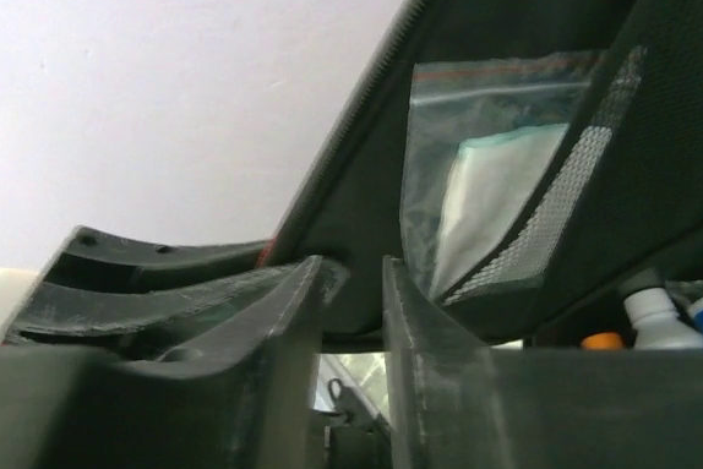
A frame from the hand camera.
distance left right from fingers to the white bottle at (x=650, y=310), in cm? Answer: 19.5 cm right, roughly.
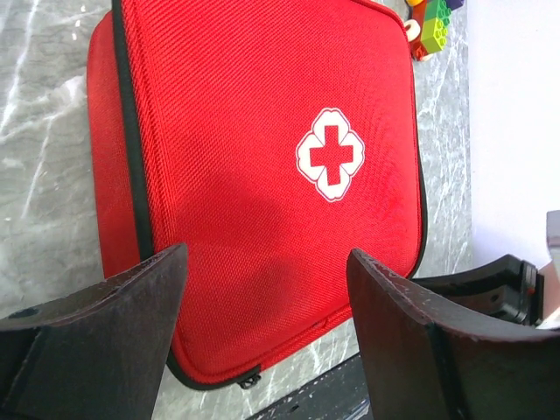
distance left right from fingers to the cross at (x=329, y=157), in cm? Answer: 3.7 cm right, roughly.
